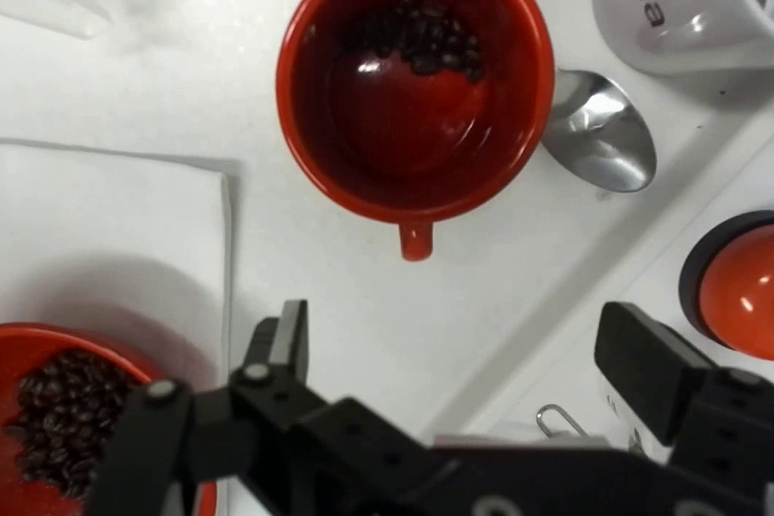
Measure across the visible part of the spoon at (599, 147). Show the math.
True size ≈ 4.3 cm
Edge pixels: (592, 183), (614, 83)
Size in pixels = √((614 − 592)² + (183 − 83)²) = 102 px
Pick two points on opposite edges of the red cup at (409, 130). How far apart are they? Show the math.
True size ≈ 9.0 cm
Edge pixels: (283, 130), (542, 130)
Size in pixels = 542 − 283 = 259 px
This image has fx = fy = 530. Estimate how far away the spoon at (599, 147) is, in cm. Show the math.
Distance = focal length × true size ÷ size in pixels = 530 × 4.3 ÷ 102 = 22.3 cm
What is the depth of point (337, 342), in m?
0.29
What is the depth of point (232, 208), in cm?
27.5
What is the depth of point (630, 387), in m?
0.14
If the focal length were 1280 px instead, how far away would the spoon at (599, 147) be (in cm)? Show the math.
Distance = focal length × true size ÷ size in pixels = 1280 × 4.3 ÷ 102 = 54.0 cm
